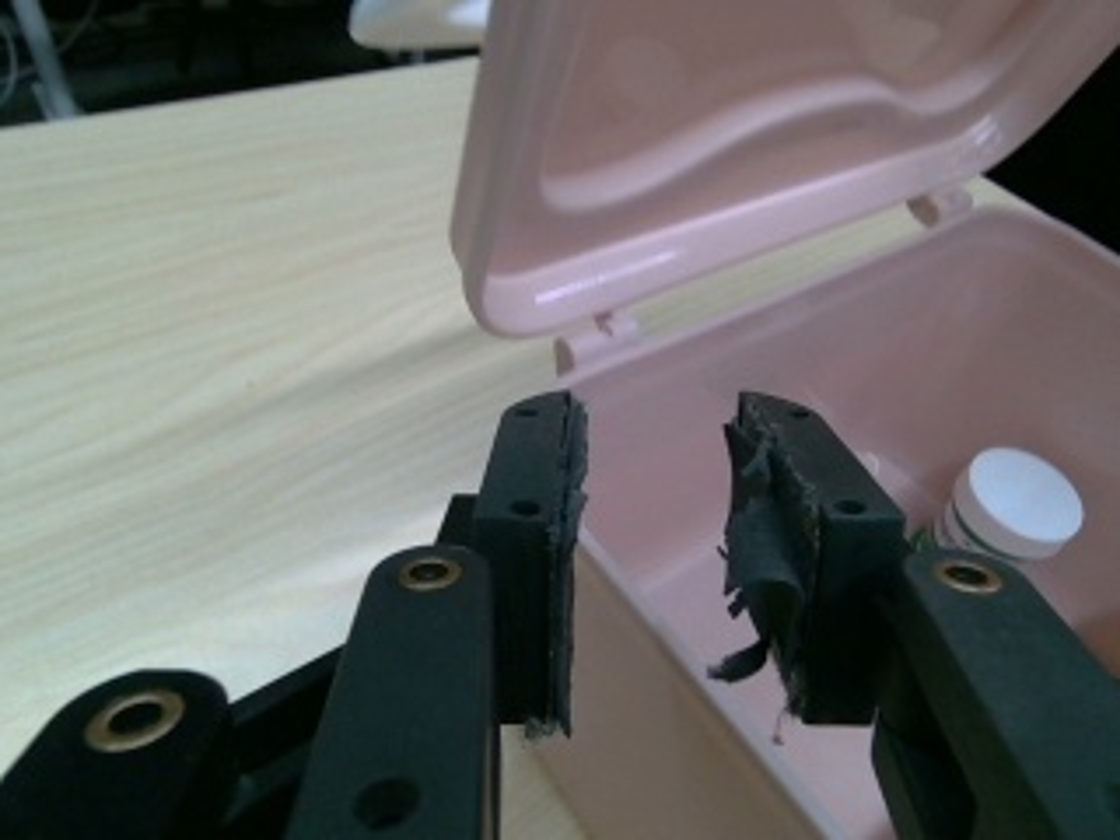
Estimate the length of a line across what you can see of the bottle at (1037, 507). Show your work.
True size: about 4.4 cm
Endpoints: (953, 496), (1084, 514)
Size in pixels = sqrt((1084 - 953)^2 + (514 - 496)^2) = 132 px
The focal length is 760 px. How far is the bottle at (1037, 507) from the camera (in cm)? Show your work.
Depth = focal length * true size / size in pixels = 760 * 4.4 / 132 = 25.3 cm
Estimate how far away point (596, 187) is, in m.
0.17
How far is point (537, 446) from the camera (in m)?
0.09
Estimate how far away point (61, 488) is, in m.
0.27
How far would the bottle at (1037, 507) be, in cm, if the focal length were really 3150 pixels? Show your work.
Depth = focal length * true size / size in pixels = 3150 * 4.4 / 132 = 105.0 cm
